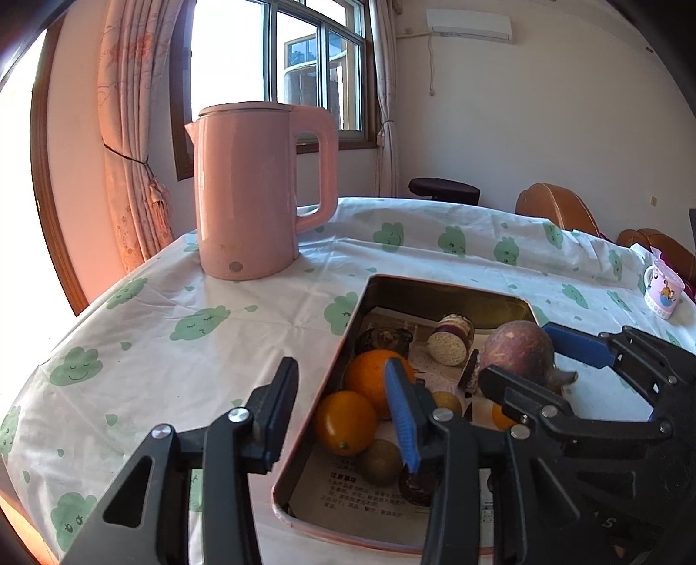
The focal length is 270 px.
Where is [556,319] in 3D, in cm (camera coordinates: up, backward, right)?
(-2.6, -23.5, 25.3)

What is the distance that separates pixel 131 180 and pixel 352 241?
711mm

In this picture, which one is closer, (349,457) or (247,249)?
(349,457)

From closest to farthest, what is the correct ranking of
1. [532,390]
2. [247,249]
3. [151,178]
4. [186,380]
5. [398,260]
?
[532,390]
[186,380]
[247,249]
[398,260]
[151,178]

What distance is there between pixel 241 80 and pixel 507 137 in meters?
2.136

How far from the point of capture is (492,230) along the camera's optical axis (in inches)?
14.10

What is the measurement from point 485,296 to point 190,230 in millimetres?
1039

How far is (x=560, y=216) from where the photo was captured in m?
0.947

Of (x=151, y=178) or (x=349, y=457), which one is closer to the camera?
(x=349, y=457)

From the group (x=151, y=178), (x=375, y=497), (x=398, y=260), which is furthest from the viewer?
(x=151, y=178)

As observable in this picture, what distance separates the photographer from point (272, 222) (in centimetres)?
30.3

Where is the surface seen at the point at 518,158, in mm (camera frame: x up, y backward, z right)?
(1231, -1731, 1579)

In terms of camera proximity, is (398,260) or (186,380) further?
(398,260)

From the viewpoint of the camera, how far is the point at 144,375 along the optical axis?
17.5 centimetres

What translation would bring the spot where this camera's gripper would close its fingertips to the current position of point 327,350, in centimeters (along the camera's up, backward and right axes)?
(-0.9, -8.4, -1.0)

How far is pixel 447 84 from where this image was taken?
1674 millimetres

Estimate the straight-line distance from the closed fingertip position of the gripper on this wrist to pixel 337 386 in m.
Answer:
0.032

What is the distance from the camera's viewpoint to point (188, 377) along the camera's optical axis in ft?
0.603

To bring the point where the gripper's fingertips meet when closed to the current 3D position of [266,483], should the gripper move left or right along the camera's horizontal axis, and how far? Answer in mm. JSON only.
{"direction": "left", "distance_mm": 42}

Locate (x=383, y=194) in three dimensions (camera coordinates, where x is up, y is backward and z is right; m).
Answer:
(0.914, -2.231, 0.380)

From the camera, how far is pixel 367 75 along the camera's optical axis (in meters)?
1.655

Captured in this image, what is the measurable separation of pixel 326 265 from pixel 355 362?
0.199 m

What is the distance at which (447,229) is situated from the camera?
36.6 cm

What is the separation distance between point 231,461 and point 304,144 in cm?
154.8

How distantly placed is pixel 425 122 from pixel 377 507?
2.655m

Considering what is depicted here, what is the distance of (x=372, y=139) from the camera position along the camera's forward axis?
1.988 m

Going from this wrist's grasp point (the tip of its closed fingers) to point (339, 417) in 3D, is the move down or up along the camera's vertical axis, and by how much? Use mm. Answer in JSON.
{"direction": "down", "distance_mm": 24}
